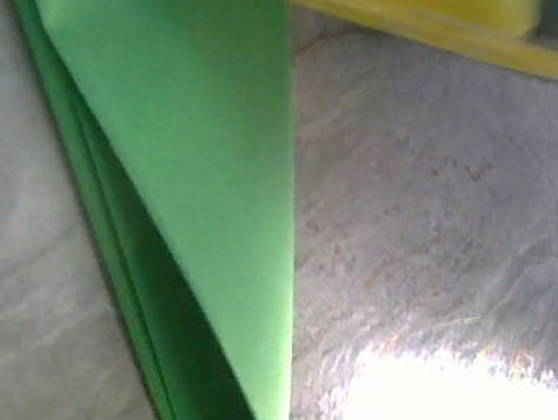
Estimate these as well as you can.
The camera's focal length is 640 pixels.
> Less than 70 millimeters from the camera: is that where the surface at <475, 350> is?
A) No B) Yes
A) No
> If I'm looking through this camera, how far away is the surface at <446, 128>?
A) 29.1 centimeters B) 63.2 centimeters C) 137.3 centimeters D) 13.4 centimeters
D) 13.4 centimeters
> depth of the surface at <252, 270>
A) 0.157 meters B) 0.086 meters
B) 0.086 meters
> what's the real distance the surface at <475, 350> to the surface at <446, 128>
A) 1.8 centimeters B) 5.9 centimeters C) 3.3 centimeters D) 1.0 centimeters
B) 5.9 centimeters
